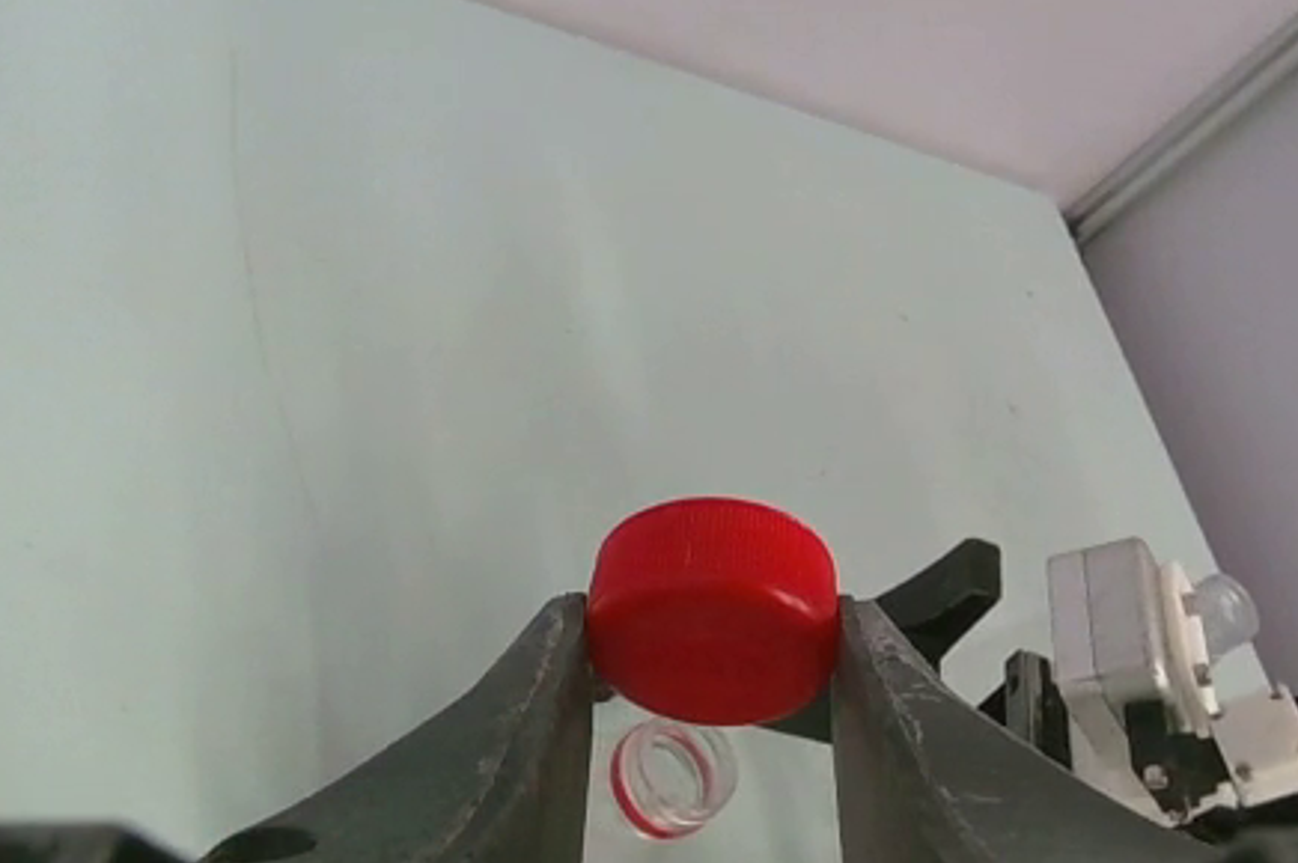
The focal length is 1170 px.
The estimated width of the small round red plastic cap at column 715, row 590 is 1 inch.
